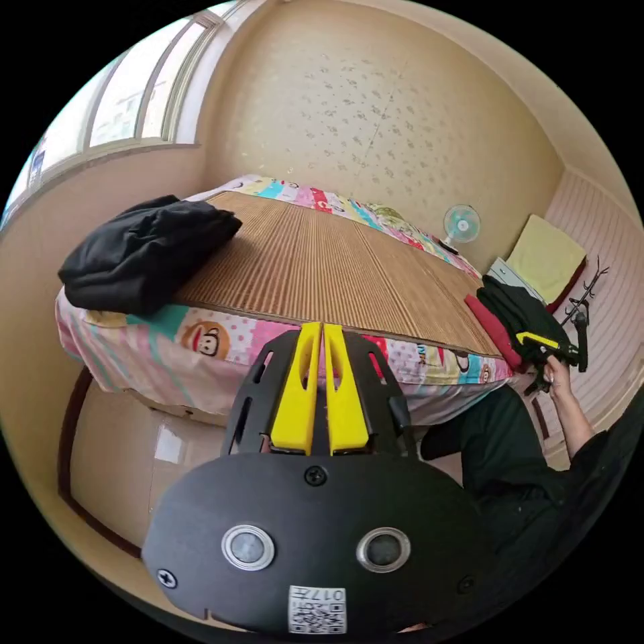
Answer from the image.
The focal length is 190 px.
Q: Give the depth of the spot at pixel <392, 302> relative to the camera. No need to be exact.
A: ~51 centimeters
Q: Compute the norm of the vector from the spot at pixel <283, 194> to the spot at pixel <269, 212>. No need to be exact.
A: ~59 centimeters
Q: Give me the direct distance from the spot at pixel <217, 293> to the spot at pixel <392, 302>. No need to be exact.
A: ~44 centimeters
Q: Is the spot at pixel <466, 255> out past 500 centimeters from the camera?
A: no
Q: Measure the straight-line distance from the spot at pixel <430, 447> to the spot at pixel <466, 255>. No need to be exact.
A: ~255 centimeters
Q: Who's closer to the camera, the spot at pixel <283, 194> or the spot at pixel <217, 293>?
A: the spot at pixel <217, 293>
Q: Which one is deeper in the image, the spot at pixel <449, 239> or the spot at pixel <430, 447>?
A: the spot at pixel <449, 239>
